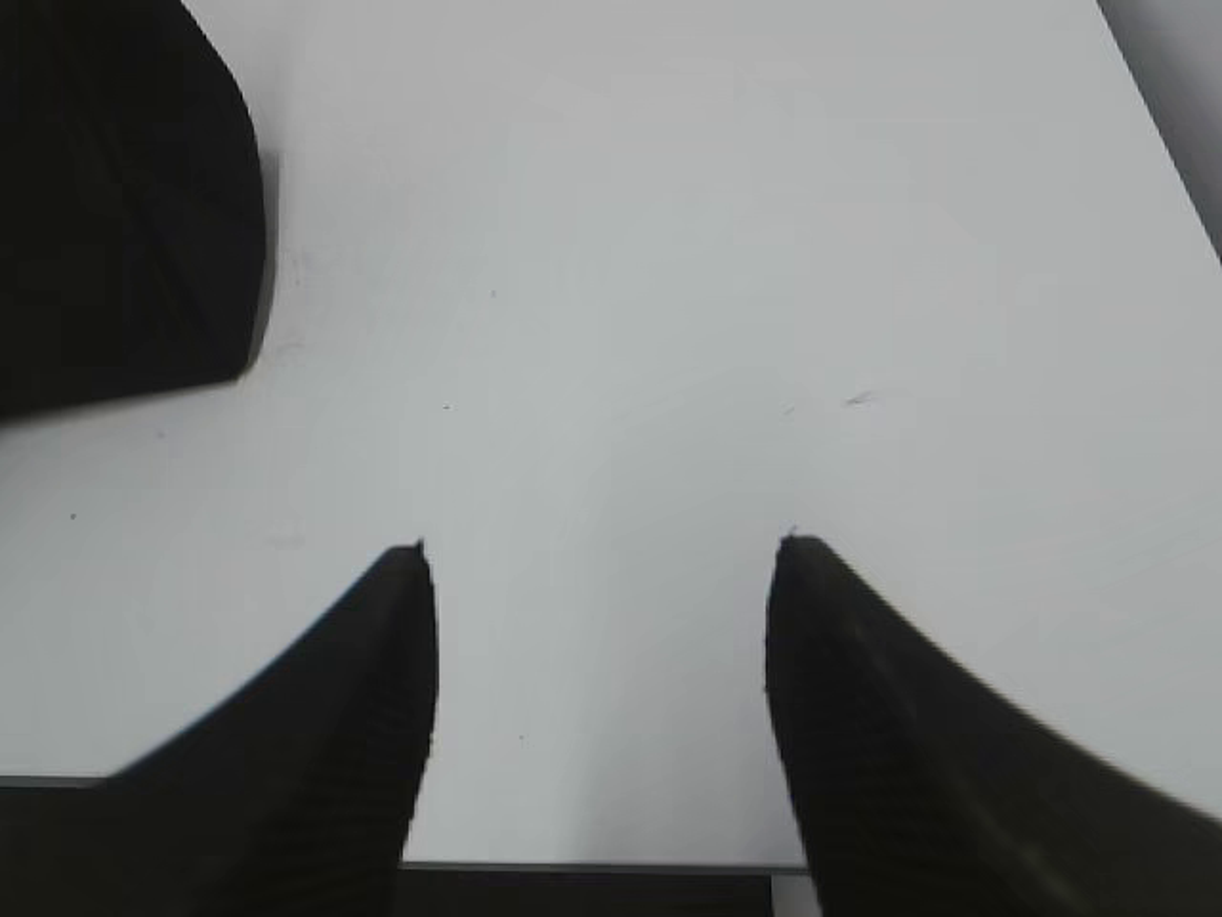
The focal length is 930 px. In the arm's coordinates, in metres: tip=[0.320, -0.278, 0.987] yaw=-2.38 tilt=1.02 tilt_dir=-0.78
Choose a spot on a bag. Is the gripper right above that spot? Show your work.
Bag: pixel (115, 191)
Where the gripper would land: (626, 886)
Error right in the picture: about -0.175 m
Error up in the picture: about 0.212 m
Picture right, in the arm's axes = (cos(yaw), sin(yaw)) = (cos(-2.38), sin(-2.38)) = (-0.724, -0.690)
Picture up, in the arm's axes = (-sin(yaw), cos(yaw)) = (0.690, -0.724)
Move = error right * picture right + error up * picture up = -0.175 * (-0.724, -0.690) + 0.212 * (0.690, -0.724) = (0.273, -0.033) m
Goal = tip + move = (0.320, -0.278) + (0.273, -0.033) = (0.593, -0.311) m
Distance to move = sqrt(0.273^2 + (-0.033)^2) = 0.275 m
Lined up (within 0.02 m)? 0.275 >= 0.02, so no
